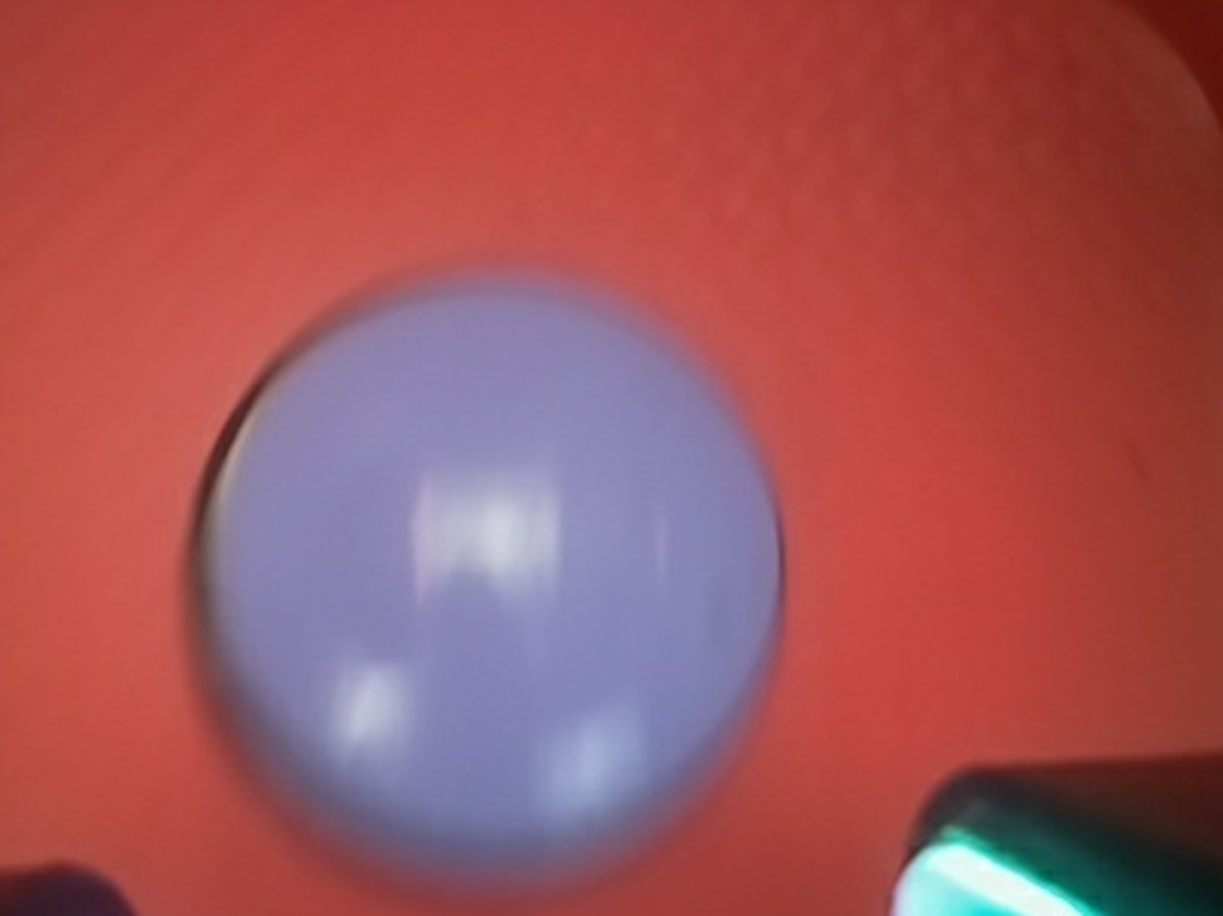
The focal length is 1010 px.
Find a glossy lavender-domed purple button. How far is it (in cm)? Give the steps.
Location: (493, 538)
Edges: (490, 283), (490, 875)
Size in pixels = 875 - 283 = 592 px
True size ≈ 7.7 cm
Distance = focal length × true size / size in pixels = 1010 × 7.7 / 592 = 13.1 cm
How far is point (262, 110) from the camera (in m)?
0.146
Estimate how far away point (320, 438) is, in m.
0.124
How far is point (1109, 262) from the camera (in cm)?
17.0
